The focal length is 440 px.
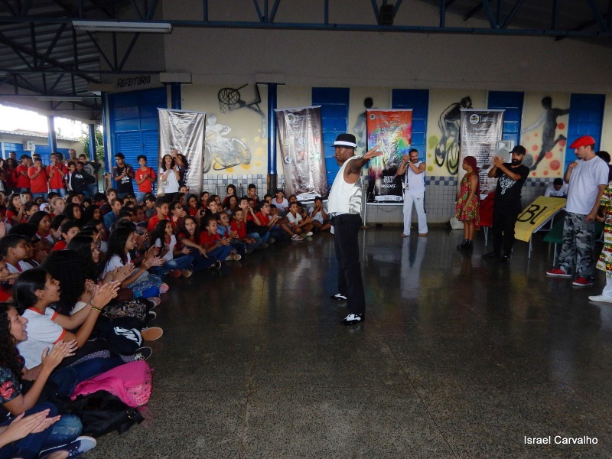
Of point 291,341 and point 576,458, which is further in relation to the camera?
point 291,341

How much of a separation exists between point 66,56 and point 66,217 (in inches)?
392

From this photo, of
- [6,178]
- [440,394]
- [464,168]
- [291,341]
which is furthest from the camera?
[6,178]

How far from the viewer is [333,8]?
934 centimetres

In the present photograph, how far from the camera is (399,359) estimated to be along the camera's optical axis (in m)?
3.13

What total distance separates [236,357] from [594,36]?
276 inches

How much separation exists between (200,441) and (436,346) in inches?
74.9

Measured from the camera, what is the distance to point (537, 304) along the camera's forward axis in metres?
4.38

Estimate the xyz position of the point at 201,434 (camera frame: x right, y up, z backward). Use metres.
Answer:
(-0.53, -1.05, -2.27)

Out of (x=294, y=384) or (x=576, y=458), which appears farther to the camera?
(x=294, y=384)

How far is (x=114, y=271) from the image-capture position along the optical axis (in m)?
3.73

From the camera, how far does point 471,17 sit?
9.55 m

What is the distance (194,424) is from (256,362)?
77 cm

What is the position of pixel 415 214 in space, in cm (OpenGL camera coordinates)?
(246, 33, -996)

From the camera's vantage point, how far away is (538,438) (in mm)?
2252

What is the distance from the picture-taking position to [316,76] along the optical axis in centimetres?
932

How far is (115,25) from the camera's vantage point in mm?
5934

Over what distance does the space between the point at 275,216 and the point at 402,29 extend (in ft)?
11.5

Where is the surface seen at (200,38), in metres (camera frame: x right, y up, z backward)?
(-2.18, 3.92, -9.13)

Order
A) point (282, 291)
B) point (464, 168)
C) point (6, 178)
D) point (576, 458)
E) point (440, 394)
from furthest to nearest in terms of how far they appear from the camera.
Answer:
point (6, 178) → point (464, 168) → point (282, 291) → point (440, 394) → point (576, 458)

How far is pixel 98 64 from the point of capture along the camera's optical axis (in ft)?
48.1

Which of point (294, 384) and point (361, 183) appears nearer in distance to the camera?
point (294, 384)

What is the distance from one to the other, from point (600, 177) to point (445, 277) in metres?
1.97
